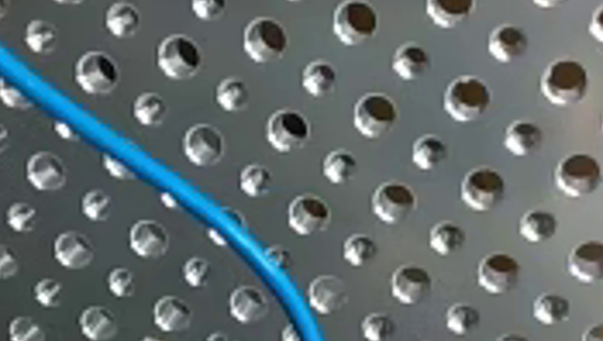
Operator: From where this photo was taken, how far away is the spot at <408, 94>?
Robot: 22.1 cm
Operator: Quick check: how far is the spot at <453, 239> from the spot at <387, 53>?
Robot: 4.5 cm
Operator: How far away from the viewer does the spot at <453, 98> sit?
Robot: 22.2 cm
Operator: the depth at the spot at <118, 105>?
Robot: 23.7 cm
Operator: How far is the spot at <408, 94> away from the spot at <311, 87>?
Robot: 2.1 cm
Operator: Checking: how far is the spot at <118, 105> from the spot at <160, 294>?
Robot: 4.7 cm
